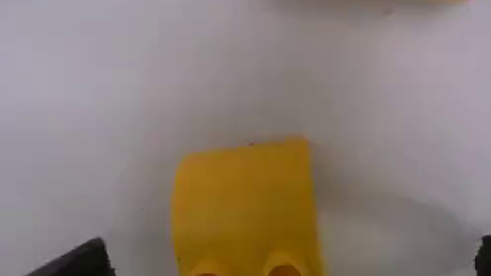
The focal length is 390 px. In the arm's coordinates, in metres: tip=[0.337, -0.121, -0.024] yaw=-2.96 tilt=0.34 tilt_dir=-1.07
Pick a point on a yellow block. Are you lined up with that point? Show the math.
Yellow block: at (244, 209)
Spot straight below the gripper: (295, 258)
Gap right in the picture ≈ -0.009 m
Gap up in the picture ≈ 0.017 m
Picture right, in the arm's axes = (cos(yaw), sin(yaw)) = (cos(-2.96), sin(-2.96)) = (-0.984, -0.181)
Picture up, in the arm's axes = (-sin(yaw), cos(yaw)) = (0.181, -0.984)
Move = gap right × picture right + gap up × picture up = -0.009 × (-0.984, -0.181) + 0.017 × (0.181, -0.984) = (0.012, -0.015) m
Goal = tip + move = (0.337, -0.121) + (0.012, -0.015) = (0.349, -0.136) m
Length of the move = √(0.012² + (-0.015)²) = 0.019 m
Lined up (within 0.02 m)? 0.019 < 0.02, so yes
